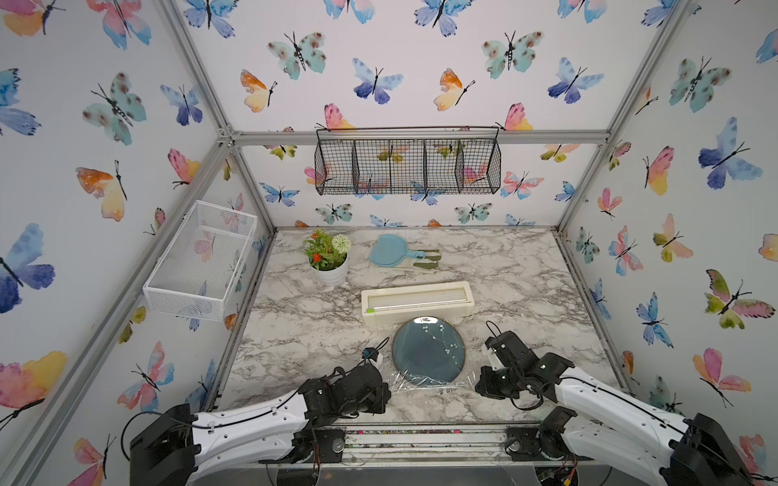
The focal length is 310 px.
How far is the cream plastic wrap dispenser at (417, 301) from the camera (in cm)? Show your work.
Endpoints: (361, 307), (473, 295)
Actual span ≈ 34.3 cm
Span in pixels = sqrt((473 - 361)^2 + (307 - 295)^2) = 113 px
Depth = focal length * actual span / span in pixels = 310 * 34.3 / 113 = 94.1 cm
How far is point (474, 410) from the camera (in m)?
0.81
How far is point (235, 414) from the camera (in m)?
0.49
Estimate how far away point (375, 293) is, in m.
0.95
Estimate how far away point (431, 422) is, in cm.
80.1
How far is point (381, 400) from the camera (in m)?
0.71
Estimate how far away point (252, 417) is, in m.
0.50
